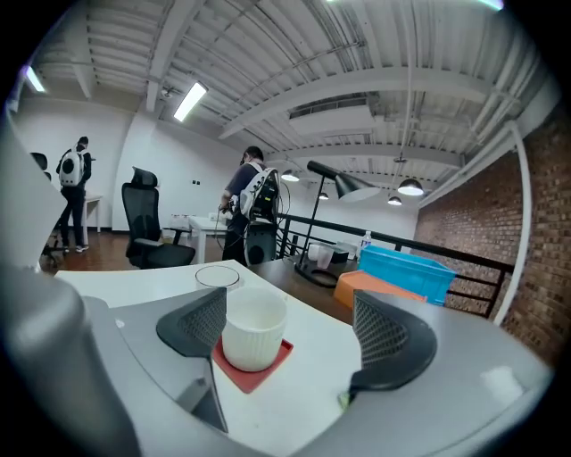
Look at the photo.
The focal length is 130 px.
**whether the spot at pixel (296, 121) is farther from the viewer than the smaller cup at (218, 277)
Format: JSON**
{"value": true}

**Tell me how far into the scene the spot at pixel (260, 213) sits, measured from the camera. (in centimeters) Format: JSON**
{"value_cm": 103}

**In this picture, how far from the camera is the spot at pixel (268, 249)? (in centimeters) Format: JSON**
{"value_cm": 109}

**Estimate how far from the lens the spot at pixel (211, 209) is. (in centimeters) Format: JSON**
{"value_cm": 352}

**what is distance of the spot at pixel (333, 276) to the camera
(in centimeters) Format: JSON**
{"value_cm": 54}

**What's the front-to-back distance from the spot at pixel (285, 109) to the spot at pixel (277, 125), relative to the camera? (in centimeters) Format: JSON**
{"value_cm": 89}

